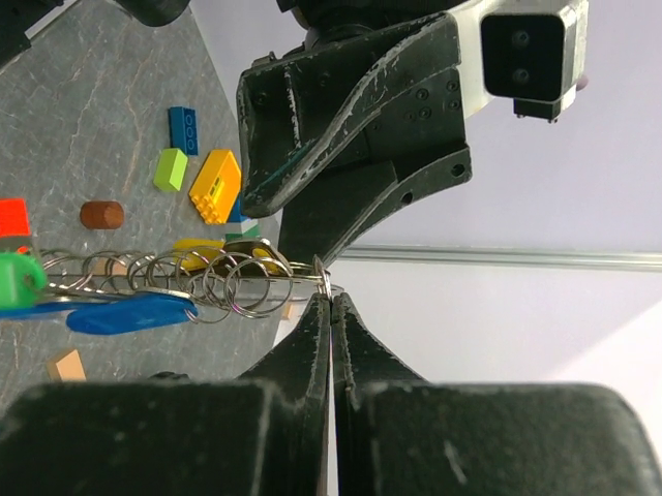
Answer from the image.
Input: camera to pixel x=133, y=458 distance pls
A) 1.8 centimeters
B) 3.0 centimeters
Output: B
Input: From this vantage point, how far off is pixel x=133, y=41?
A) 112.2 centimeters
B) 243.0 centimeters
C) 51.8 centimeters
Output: C
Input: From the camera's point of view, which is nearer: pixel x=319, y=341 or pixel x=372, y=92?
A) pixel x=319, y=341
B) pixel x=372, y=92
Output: A
